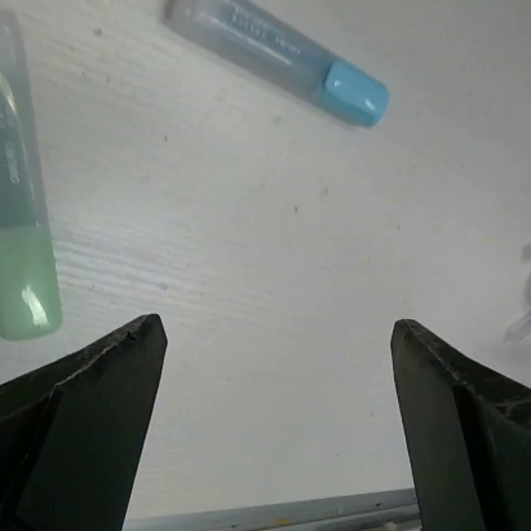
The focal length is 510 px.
What's the grasp width for the blue cap? Answer in centimetres. Approximately 2.2 centimetres
